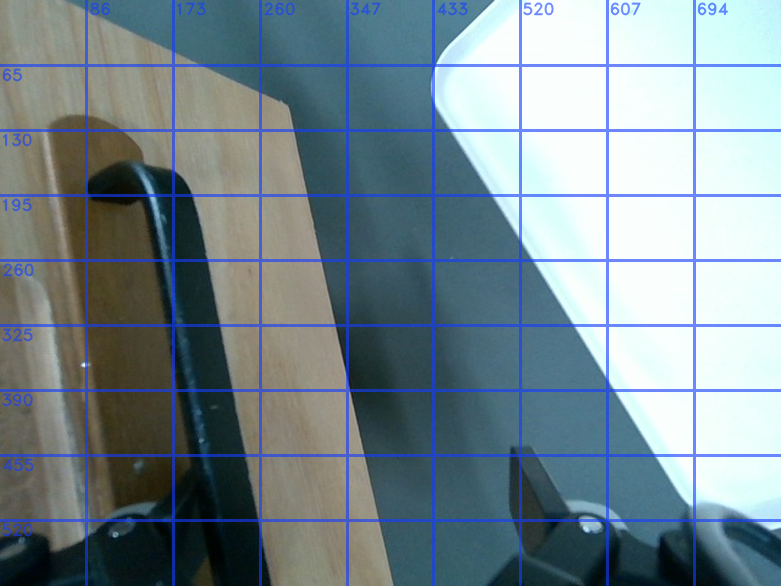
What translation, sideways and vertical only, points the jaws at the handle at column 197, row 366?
left 4.1 centimeters / up 3.9 centimeters
